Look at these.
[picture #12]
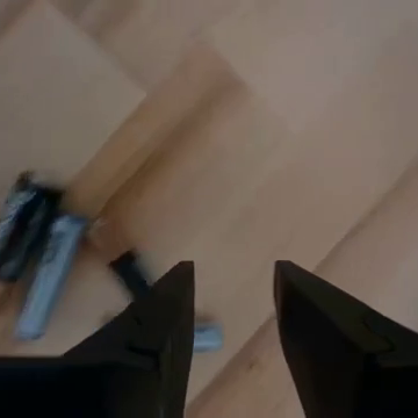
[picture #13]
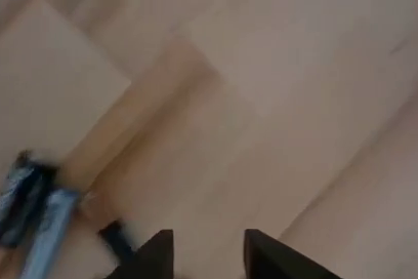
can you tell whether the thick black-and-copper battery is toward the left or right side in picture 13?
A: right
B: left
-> B
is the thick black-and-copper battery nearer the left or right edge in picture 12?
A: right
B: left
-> B
